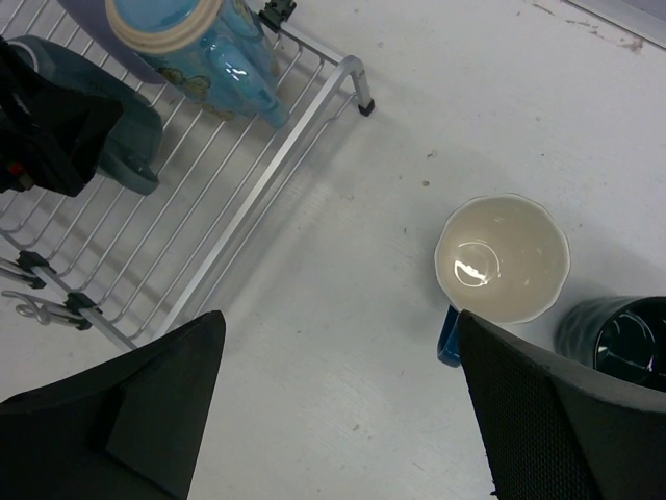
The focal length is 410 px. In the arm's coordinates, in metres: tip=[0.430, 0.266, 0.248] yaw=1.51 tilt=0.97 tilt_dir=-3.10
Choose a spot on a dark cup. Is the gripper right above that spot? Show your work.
Dark cup: at (619, 333)
Going straight down, the gripper lands at: (378, 297)
Offset right in the picture ≈ 0.200 m
Offset up in the picture ≈ -0.029 m
Picture right, in the arm's axes = (cos(yaw), sin(yaw)) = (cos(1.51), sin(1.51)) = (0.061, 0.998)
Picture up, in the arm's axes = (-sin(yaw), cos(yaw)) = (-0.998, 0.061)
Move = offset right · picture right + offset up · picture up = 0.200 · (0.061, 0.998) + (-0.029) · (-0.998, 0.061) = (0.041, 0.198) m
Goal = tip + move = (0.430, 0.266) + (0.041, 0.198) = (0.471, 0.464) m
Length of the move = √(0.041² + 0.198²) = 0.202 m
Lined up (within 0.02 m)? 0.202 ≥ 0.02, so no
